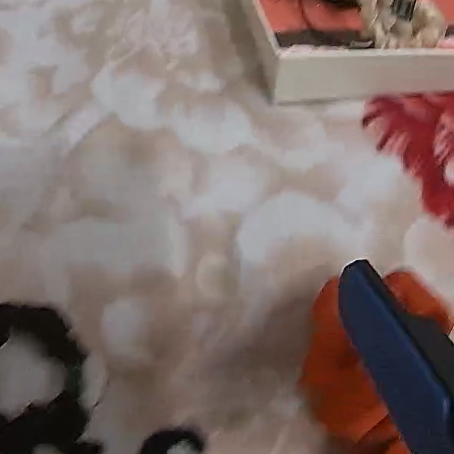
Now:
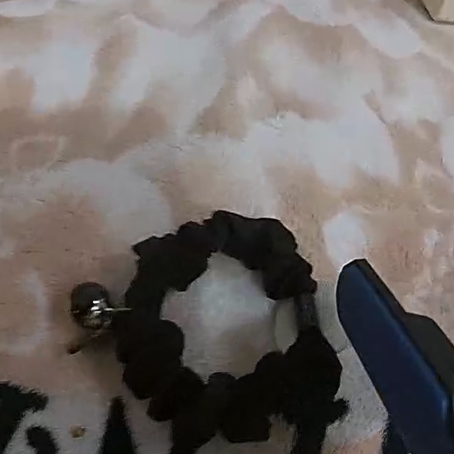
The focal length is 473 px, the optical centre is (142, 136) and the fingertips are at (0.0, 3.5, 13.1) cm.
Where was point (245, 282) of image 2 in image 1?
[37, 350]
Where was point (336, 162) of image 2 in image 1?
[124, 258]
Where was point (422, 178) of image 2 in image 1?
[206, 269]
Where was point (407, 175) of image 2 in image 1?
[192, 266]
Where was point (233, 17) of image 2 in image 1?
[71, 126]
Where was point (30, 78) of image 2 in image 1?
out of view
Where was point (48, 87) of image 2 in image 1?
out of view
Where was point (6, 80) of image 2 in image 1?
out of view
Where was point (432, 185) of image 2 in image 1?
[215, 274]
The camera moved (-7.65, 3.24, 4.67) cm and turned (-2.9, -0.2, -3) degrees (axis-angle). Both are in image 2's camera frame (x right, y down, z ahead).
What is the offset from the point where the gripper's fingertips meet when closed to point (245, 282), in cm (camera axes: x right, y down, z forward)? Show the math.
Same point in image 1: (37, 350)
Lens distortion: too large to triangulate
Estimated depth ≈ 13.1 cm
Right of the camera ≈ 3.0 cm
Down from the camera ≈ 4.3 cm
From the fingertips = (right, down, depth) - fingertips = (3.0, 4.3, 13.1) - (0.0, 3.5, 13.1) = (3.0, 0.8, 0.0) cm
Between the fingers? maybe
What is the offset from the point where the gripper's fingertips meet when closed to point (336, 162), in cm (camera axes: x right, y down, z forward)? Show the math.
Same point in image 1: (124, 258)
Lens distortion: significant, but it mostly cancels in the depth
With the camera's turn undone = (124, 258) rotated by (2.9, 0.2, 3) degrees = (120, 232)
Parallax in x = 120 - 336 = -216 px
Pixels from centre = 120 - 142 = -22 px
Depth = (focal length × move right - pixels from centre × move ahead) / parallax = (473 × (-7.65) - (-22) × 4.67) / (-216) = (-3618.45 - (-102.74)) / (-216) = -3515.71 / (-216) = 16.3 cm
Right of the camera ≈ 7.1 cm
Down from the camera ≈ 1.0 cm
From the fingertips = (right, down, depth) - fingertips = (7.1, 1.0, 16.3) - (0.0, 3.5, 13.1) = (7.1, -2.5, 3.2) cm
Between the fingers? no
